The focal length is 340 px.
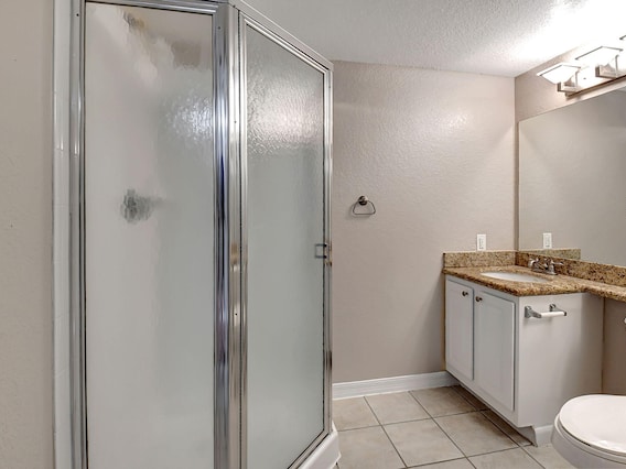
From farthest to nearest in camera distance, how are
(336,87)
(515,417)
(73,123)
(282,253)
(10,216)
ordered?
(336,87)
(515,417)
(282,253)
(73,123)
(10,216)

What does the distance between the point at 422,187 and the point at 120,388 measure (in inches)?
83.0

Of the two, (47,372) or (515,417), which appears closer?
(47,372)

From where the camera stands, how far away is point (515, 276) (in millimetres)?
2330

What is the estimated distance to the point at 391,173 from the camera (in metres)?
2.39

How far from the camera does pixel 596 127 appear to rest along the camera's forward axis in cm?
202

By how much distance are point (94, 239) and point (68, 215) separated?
0.10 metres

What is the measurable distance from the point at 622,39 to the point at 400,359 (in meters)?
2.28

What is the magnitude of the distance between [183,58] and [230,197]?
0.46m

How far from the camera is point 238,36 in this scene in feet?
3.81

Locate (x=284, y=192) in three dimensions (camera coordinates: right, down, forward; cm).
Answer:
(-12, -18, 145)

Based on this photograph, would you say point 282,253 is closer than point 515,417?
Yes

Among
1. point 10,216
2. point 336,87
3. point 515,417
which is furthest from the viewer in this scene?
point 336,87

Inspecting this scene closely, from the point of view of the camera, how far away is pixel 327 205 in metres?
1.75

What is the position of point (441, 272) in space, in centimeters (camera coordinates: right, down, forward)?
(94, 28, 249)

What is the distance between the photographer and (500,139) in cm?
254

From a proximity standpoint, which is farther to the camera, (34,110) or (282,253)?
(282,253)

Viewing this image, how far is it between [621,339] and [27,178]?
2691 mm

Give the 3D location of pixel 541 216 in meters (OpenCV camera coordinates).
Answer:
(1.59, -0.13, 2.37)

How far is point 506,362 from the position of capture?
1.86m

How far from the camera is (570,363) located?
1855 millimetres

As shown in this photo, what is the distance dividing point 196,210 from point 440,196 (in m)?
1.88

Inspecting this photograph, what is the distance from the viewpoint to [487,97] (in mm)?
2519
